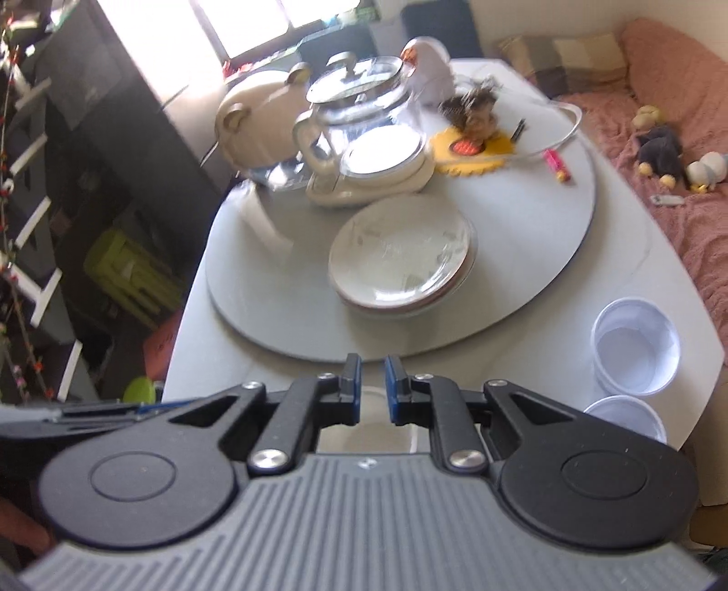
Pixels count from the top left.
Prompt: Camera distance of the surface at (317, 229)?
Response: about 565 mm

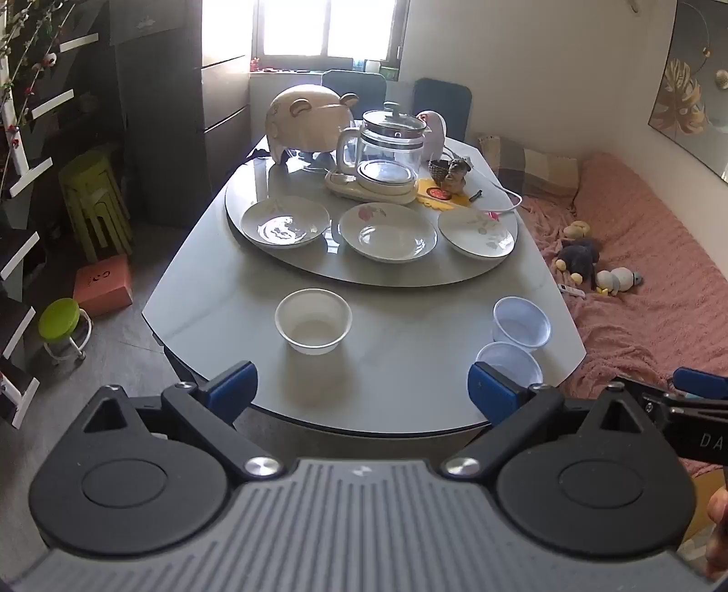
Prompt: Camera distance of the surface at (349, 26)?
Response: about 1590 mm

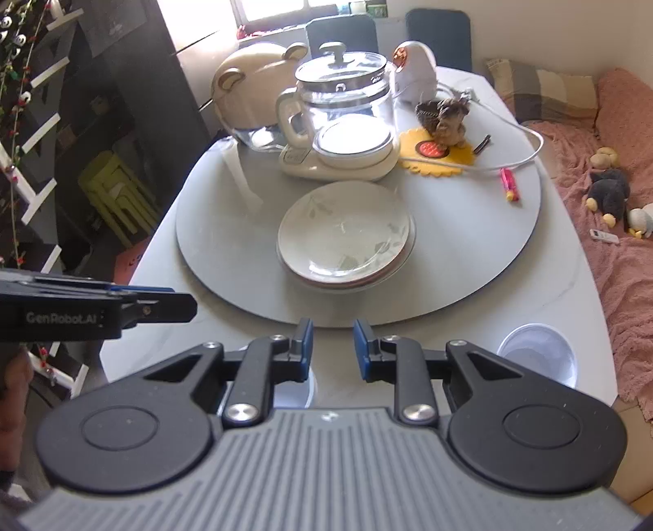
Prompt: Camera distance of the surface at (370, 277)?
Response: about 351 mm

